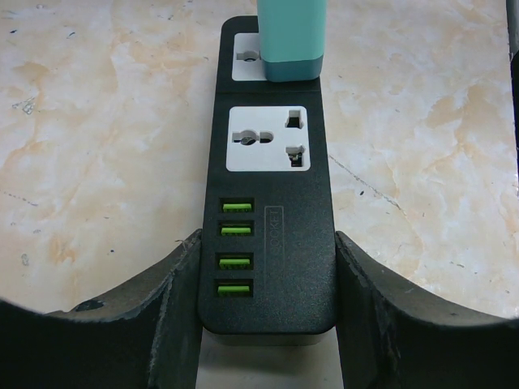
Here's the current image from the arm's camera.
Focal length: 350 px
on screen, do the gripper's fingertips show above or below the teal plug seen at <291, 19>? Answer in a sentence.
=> The gripper's fingertips appear below the teal plug seen at <291, 19> in the image.
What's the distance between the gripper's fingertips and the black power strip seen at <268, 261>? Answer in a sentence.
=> The distance separating the black power strip seen at <268, 261> from the fingertips is 0.027 metres.
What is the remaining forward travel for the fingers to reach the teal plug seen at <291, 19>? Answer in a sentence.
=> Moving straight along its axis, the tool tip reaches the level of the teal plug seen at <291, 19> after 0.059 metres.
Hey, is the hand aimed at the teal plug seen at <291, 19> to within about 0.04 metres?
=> No
